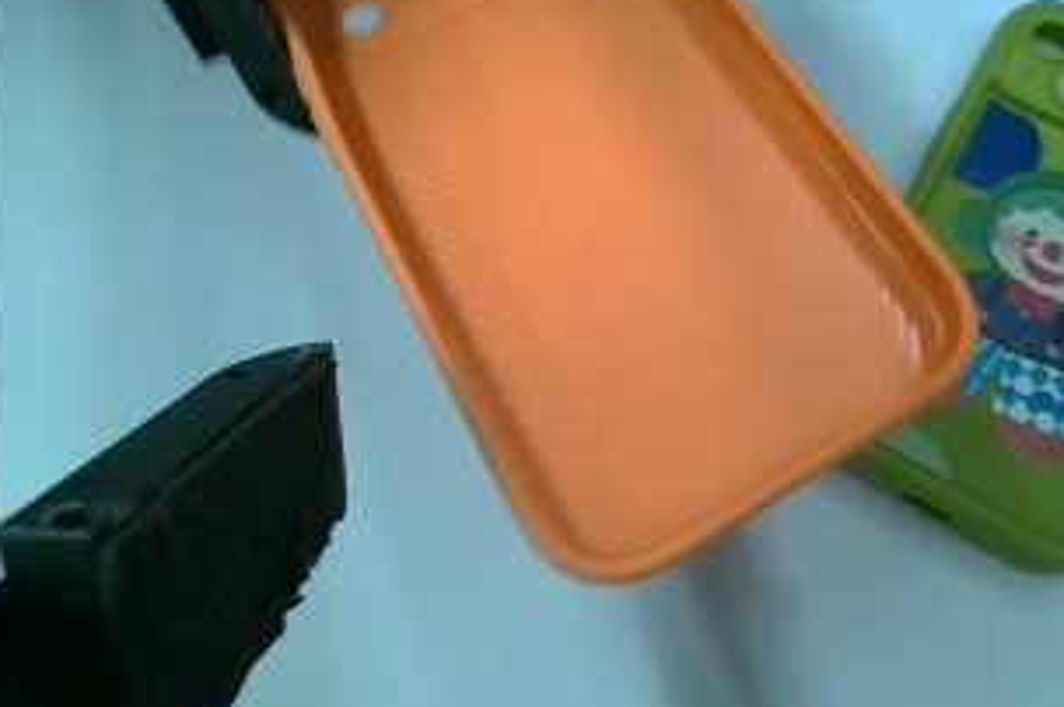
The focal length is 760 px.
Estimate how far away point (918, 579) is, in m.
0.168
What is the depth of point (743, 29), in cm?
13.8
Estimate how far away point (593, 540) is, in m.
0.104
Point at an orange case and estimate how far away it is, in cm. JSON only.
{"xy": [680, 285], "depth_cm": 12.5}
